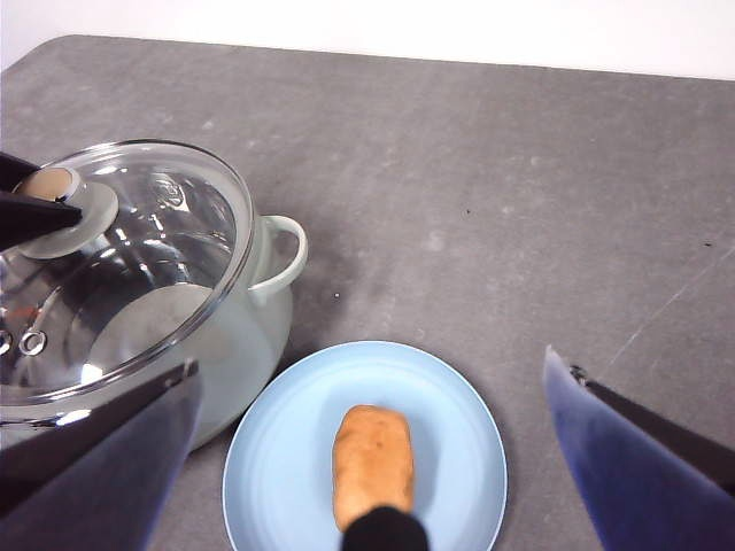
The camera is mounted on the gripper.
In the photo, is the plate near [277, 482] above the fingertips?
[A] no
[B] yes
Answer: [A]
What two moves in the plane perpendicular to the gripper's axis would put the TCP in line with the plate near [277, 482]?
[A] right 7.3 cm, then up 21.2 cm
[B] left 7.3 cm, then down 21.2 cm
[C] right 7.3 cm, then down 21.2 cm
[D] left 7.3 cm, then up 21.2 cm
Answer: [B]
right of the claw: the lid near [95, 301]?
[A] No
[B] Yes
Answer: [A]
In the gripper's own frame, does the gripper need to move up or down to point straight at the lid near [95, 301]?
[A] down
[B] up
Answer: [A]
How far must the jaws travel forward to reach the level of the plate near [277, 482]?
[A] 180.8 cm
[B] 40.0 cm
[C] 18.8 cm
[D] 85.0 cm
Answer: [C]
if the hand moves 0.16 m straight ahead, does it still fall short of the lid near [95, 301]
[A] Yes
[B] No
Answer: [A]
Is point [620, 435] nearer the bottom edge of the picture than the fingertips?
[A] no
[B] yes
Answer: [B]
